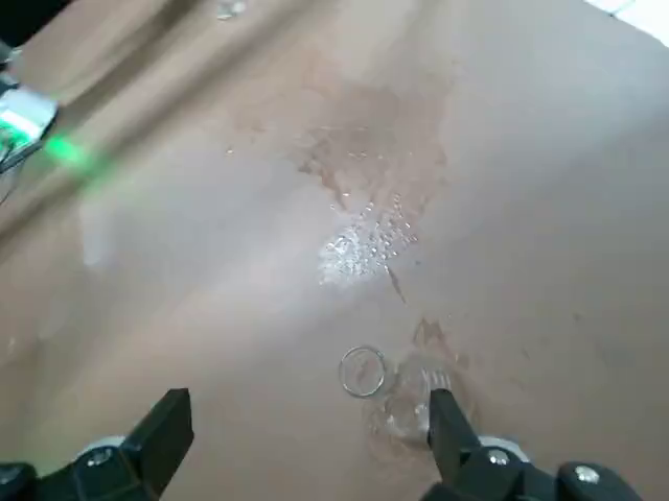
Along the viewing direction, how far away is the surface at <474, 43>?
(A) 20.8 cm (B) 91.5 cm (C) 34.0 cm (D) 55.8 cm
(D)
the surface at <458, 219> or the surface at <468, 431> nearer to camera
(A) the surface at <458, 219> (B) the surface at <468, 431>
(B)
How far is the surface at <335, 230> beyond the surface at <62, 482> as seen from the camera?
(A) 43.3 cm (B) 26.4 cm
(A)
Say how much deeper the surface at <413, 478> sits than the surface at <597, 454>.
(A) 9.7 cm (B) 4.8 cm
(B)
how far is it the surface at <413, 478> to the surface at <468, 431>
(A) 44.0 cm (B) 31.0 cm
(B)
